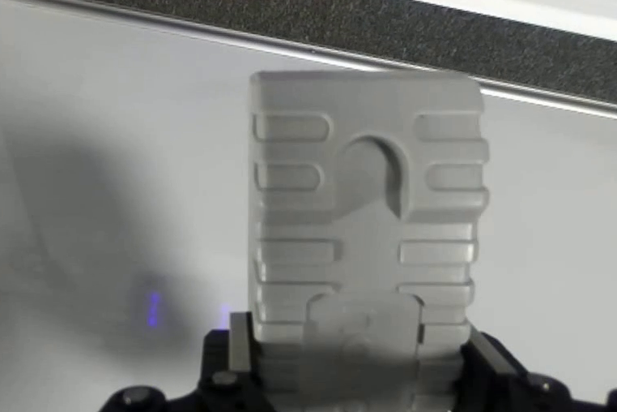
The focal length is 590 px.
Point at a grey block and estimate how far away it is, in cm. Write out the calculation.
Pixel: (365, 256)
Edge pixels: (249, 269), (471, 271)
Size in pixels = √((471 − 249)² + (271 − 269)²) = 222 px
Physical size ≈ 5.3 cm
Depth = focal length × physical size ÷ size in pixels = 590 × 5.3 ÷ 222 = 14.1 cm
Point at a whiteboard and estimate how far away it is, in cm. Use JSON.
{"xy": [604, 256], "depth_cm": 55.8}
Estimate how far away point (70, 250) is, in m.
0.533
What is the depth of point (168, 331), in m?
0.538
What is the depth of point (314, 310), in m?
0.141
